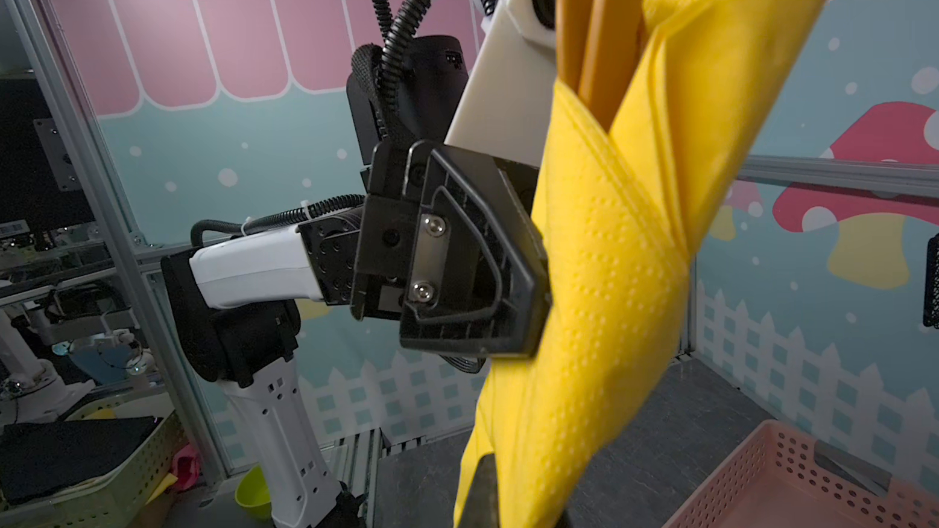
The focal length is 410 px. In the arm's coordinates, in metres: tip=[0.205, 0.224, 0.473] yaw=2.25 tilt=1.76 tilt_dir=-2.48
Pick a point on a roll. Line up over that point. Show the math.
Roll: pixel (611, 280)
Where the gripper would land: (511, 483)
Error right in the image ≈ 0.021 m
Error up in the image ≈ -0.017 m (measured parallel to the ground, though from here the point appears above the landing spot)
Image right, in the arm's axes = (cos(yaw), sin(yaw)) = (cos(2.25), sin(2.25)) = (-0.628, 0.778)
Image up, in the arm's axes = (-sin(yaw), cos(yaw)) = (-0.778, -0.628)
Move = error right × image right + error up × image up = 0.021 × (-0.628, 0.778) + (-0.017) × (-0.778, -0.628) = (0.000, 0.027) m
New position = tip + move = (0.205, 0.224) + (0.000, 0.027) = (0.205, 0.251) m
Length of the move = √(0.000² + 0.027²) = 0.027 m
Already lined up (within 0.02 m)? 0.027 ≥ 0.02, so no
